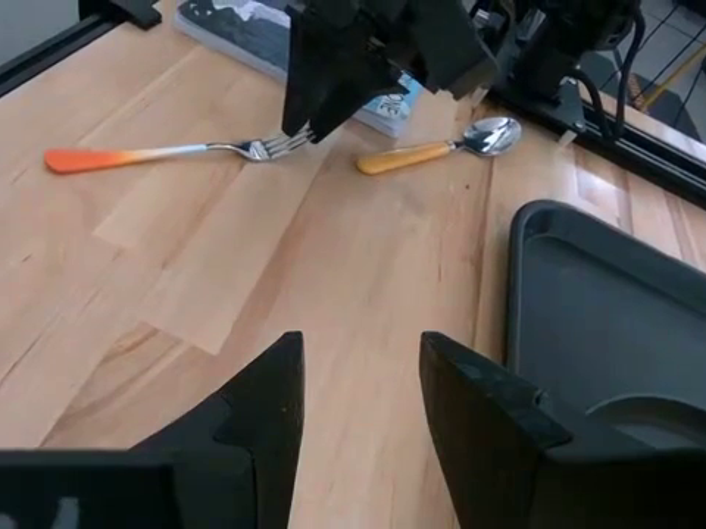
What left/right and up/down correction puts the spoon seen at <444, 146> dead ahead of the jaws in m? Use signs: + is right and up.
(0.094, 0.009)

Tell me how the hand must move, in its own frame, to be at the fork seen at <172, 152>. (in m) Positive means right and up and forward.
(-0.109, 0.017, 0.220)

Give me the side offset to the tray seen at <547, 296>, measured from the fingertips. (in m) Use signs: + is right.
0.156

how much further does the gripper need to advance to be level with the spoon seen at <444, 146>
(in m)
0.325

Along the tool's pointing axis, how far past the tip is the tray seen at <547, 296> in m?
0.227

